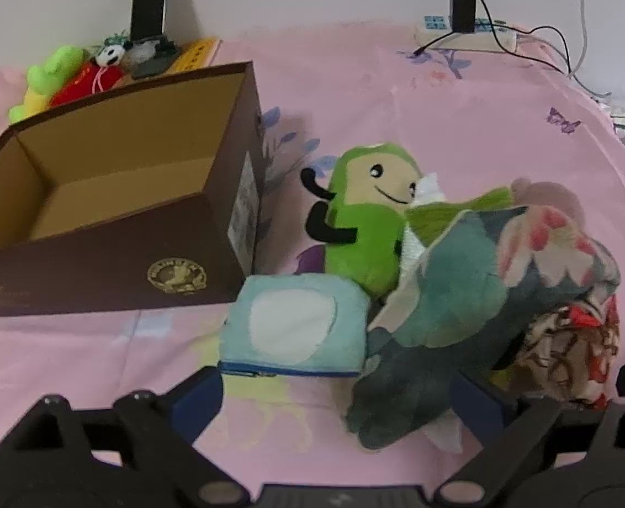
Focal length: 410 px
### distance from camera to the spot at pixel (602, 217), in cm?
30.3 cm.

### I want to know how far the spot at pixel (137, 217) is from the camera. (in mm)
228 mm.

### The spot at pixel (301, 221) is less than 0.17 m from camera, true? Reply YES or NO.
NO.

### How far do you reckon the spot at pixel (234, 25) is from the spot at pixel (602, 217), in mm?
644 mm.

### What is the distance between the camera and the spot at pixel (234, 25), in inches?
25.2 in.

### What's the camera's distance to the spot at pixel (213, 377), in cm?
11.5 cm.

